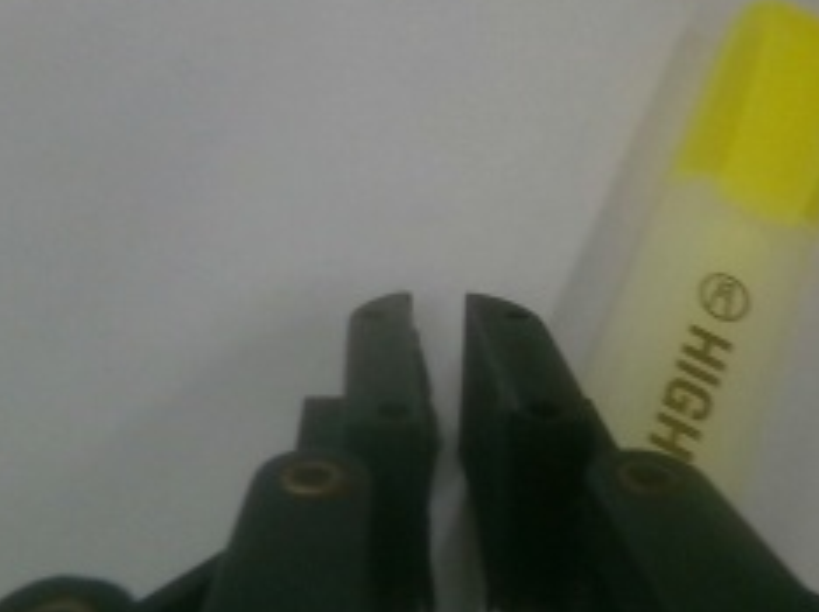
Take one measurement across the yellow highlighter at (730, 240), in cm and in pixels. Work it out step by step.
Actual size ≈ 2.3 cm
Endpoints: (651, 214), (803, 265)
Apparent size = √((803 − 651)² + (265 − 214)²) = 160 px
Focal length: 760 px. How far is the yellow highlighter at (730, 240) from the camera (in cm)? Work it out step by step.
Depth = focal length × actual size ÷ apparent size = 760 × 2.3 ÷ 160 = 10.9 cm
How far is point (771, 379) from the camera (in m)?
0.120
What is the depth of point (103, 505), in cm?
10.6
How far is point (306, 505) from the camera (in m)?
0.066
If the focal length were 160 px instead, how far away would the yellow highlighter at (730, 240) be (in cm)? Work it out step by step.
Depth = focal length × actual size ÷ apparent size = 160 × 2.3 ÷ 160 = 2.3 cm
